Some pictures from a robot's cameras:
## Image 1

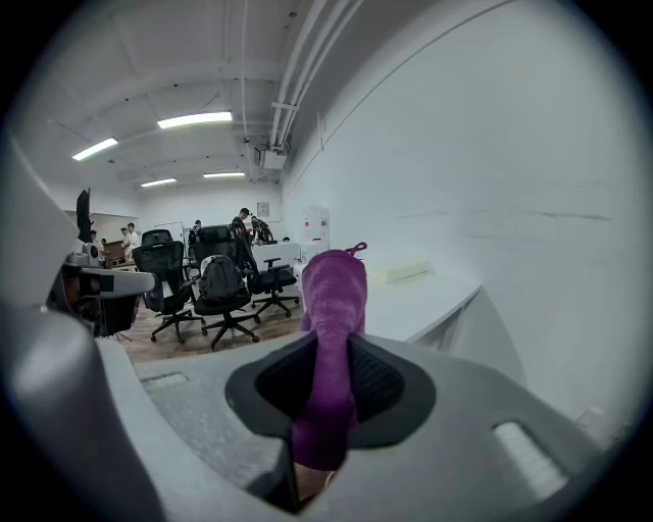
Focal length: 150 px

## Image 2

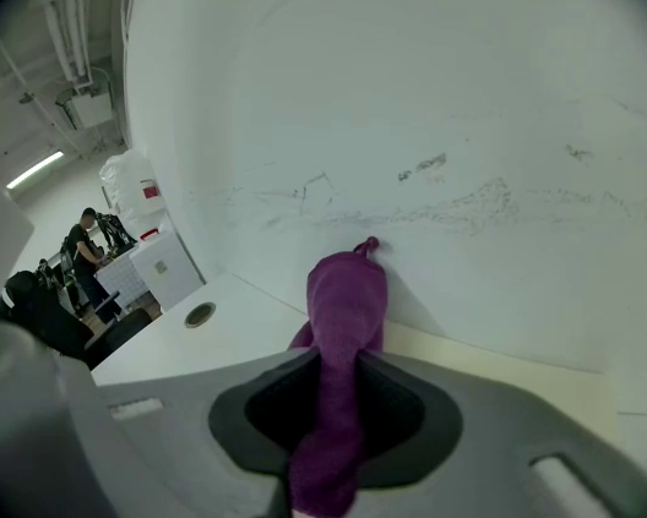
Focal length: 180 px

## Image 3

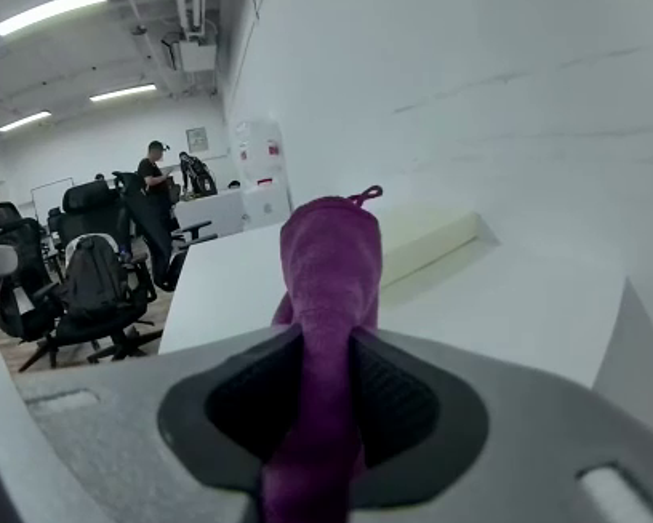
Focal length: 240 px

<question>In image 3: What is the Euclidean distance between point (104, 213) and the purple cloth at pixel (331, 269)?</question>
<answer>71.7 inches.</answer>
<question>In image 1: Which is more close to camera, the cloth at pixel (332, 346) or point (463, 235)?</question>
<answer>The cloth at pixel (332, 346).</answer>
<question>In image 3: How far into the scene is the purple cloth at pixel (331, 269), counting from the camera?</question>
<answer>4.4 inches.</answer>
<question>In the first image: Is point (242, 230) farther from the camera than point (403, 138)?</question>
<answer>Yes.</answer>
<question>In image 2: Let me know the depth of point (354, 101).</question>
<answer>3.1 inches.</answer>
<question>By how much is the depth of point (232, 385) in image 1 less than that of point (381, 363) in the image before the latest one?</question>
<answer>1.9 inches.</answer>
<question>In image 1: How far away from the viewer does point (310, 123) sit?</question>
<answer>86.7 inches.</answer>
